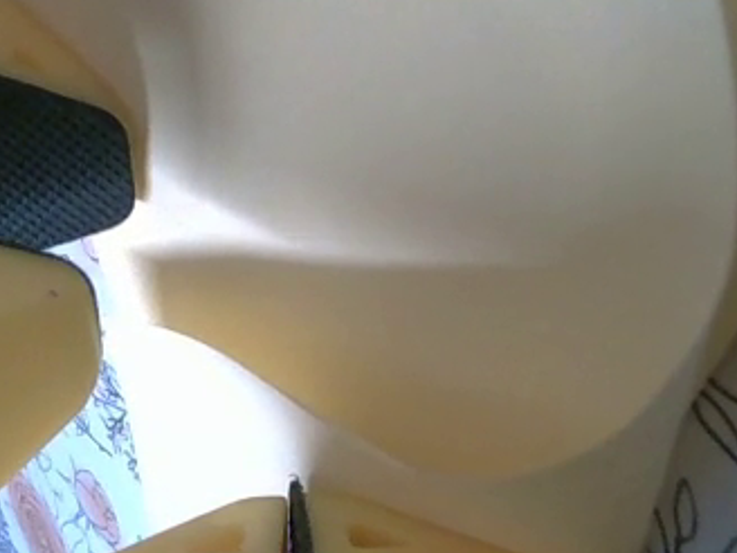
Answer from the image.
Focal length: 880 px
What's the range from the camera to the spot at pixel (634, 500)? about 6.7 cm
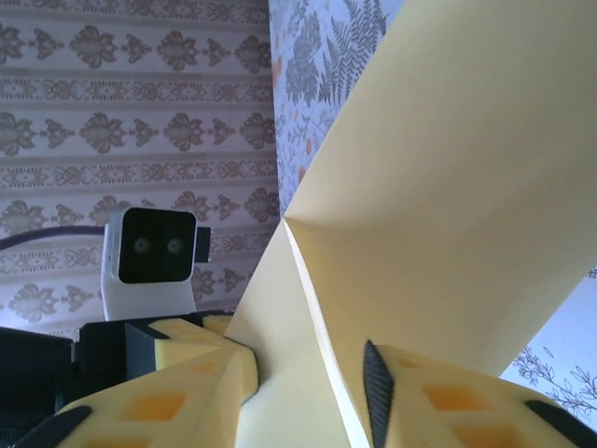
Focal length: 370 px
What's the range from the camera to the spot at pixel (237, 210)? about 70.2 cm
